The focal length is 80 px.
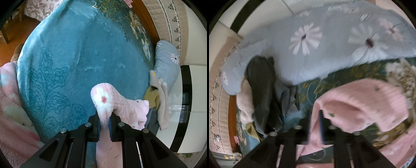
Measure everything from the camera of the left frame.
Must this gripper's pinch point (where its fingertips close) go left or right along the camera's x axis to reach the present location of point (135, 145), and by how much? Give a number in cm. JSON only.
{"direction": "right", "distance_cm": 2.6}

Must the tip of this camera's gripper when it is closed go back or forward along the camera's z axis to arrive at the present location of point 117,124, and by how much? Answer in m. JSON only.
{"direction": "back", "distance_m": 0.052}

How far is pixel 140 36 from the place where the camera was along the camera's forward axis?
16.06 inches

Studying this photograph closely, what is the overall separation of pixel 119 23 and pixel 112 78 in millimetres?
221

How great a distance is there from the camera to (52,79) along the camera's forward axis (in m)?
0.095

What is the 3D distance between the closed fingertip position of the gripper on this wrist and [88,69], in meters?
0.074

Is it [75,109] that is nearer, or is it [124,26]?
[75,109]

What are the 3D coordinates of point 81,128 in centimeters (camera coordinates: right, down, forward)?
(-2.3, 4.1, 7.3)

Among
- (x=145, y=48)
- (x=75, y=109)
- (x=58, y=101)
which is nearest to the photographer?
(x=58, y=101)

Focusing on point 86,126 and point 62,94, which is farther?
point 62,94

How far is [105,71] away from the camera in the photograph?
6.66 inches

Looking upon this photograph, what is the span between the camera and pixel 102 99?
105 mm

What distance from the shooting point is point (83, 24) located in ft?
0.389

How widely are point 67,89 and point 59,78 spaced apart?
0.069 feet

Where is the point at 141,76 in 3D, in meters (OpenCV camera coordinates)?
(0.187, -0.060, 0.353)

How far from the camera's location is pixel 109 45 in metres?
0.177

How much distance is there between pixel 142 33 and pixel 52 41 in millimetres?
623

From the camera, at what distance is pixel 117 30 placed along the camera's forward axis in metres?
0.207

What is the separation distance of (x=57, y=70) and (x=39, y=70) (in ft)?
0.092

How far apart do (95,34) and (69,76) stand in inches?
4.33

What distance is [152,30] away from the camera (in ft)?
1.835

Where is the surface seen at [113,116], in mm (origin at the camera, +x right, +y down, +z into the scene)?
(13, 35, 95)

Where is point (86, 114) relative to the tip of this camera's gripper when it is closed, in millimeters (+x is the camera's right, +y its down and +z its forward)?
(-30, 13, 7)

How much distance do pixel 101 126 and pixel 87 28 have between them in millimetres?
180

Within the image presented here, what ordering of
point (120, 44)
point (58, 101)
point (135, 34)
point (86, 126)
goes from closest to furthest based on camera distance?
point (86, 126), point (58, 101), point (120, 44), point (135, 34)

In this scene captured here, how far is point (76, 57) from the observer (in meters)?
0.120

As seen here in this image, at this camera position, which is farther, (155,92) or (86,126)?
(155,92)
